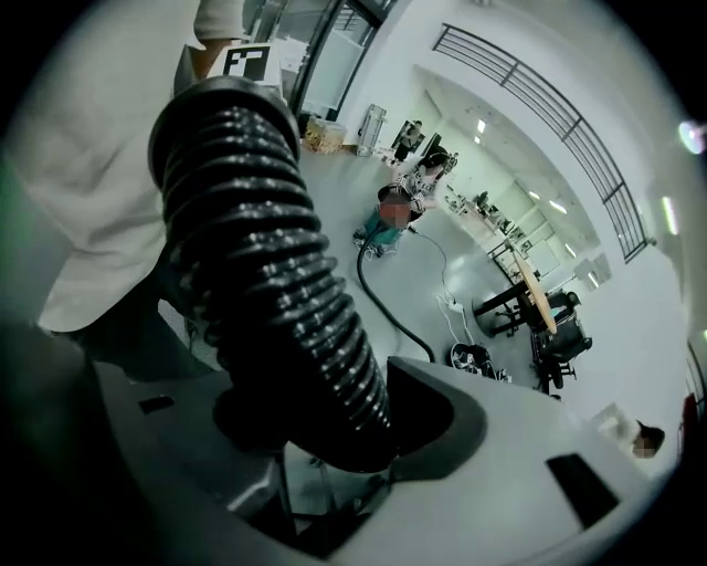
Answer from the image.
The point at (449, 305) has a depth from the camera of 5.3 feet.
In this image, the point at (326, 174) is behind the point at (414, 286) by roughly 2.0 feet.
The distance from the camera to the point at (324, 165) is 7.6 feet.
The actual distance between the point at (358, 293) and the point at (414, 286) is close to 2.1 feet.
The range from the camera to the point at (460, 362) is 3.7 feet.
When the point at (436, 300) and the point at (358, 293) are compared by camera distance, the farther is the point at (436, 300).
The point at (326, 174) lies at a distance from the point at (436, 300) of about 7.1 feet.
